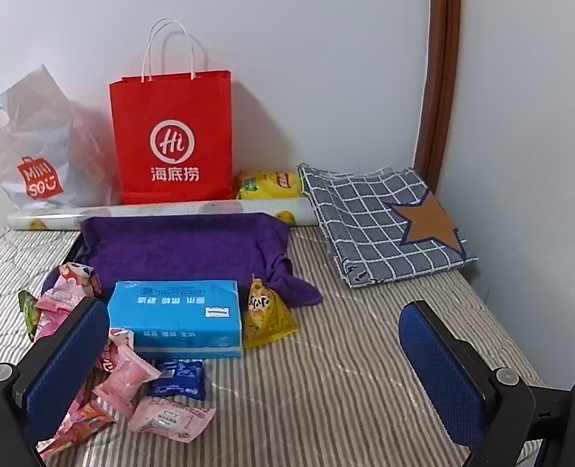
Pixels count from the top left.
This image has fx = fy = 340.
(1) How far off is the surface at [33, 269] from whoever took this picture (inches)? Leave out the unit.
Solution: 18
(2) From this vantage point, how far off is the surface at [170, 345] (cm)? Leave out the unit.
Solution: 35
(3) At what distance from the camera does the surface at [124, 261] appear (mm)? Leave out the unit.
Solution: 509
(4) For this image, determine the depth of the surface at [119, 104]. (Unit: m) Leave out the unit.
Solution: 0.53
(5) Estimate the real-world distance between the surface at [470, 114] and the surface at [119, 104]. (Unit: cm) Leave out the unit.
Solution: 70
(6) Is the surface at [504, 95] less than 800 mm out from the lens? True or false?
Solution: True
